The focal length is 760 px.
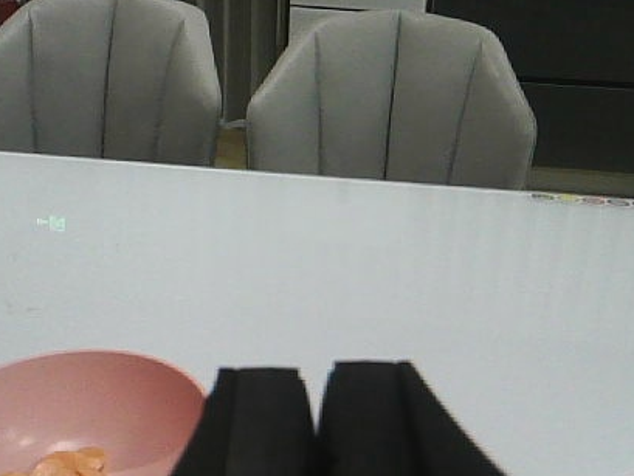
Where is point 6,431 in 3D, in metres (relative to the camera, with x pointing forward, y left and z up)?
(0.393, 0.159, -0.099)

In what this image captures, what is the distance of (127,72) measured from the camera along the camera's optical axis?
139.9 centimetres

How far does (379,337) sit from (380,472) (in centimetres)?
47.6

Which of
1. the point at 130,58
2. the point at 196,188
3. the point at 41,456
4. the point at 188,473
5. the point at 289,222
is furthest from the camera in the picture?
the point at 130,58

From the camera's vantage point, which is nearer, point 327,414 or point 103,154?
point 327,414

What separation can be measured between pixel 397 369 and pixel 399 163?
1.254 meters

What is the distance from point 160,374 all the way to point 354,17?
41.81 inches

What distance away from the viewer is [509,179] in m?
1.227

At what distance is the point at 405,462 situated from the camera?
0.312 feet

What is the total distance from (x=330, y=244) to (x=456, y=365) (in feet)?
0.735

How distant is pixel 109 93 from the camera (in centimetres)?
142.1

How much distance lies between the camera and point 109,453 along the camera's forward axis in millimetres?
405

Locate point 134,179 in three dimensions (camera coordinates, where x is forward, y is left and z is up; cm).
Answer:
(87.7, 21.2, 6.8)

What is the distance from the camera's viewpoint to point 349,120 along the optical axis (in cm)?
134.1

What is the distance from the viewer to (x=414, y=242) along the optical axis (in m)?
0.742

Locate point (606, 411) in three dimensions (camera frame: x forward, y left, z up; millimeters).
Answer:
(493, -183, -109)

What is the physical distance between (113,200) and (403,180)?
2.172 ft

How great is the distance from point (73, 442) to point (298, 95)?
0.962 meters

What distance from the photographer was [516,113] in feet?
3.998

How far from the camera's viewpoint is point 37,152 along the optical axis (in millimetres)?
1410

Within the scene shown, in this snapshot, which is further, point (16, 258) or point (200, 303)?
point (16, 258)

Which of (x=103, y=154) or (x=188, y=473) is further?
(x=103, y=154)

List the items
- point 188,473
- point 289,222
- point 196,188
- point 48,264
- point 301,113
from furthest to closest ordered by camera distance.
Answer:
point 301,113, point 196,188, point 289,222, point 48,264, point 188,473
